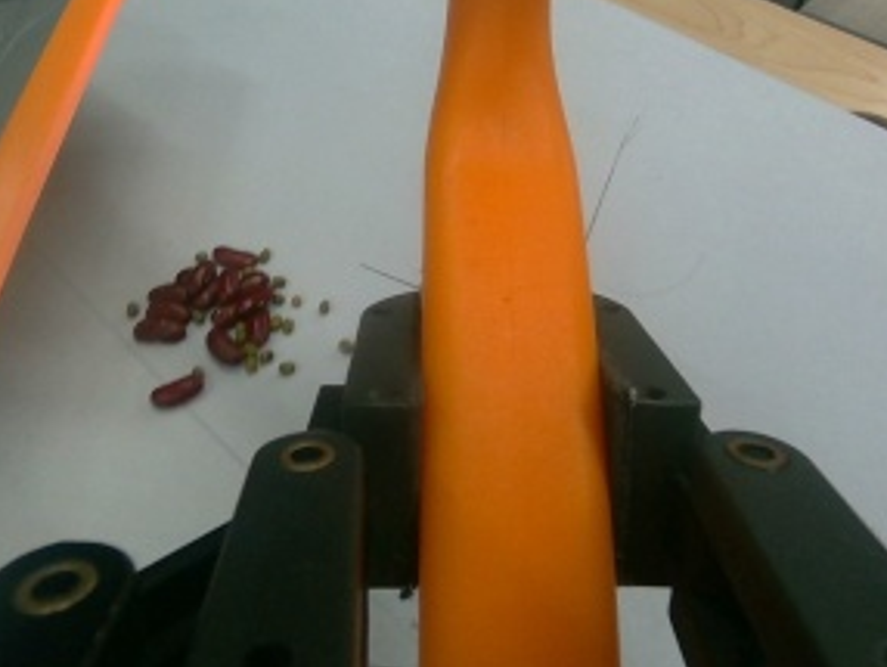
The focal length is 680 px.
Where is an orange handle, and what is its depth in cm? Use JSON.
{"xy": [519, 625], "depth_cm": 7.2}
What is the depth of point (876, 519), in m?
0.20
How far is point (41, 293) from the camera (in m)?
0.25
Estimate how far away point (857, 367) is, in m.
0.23
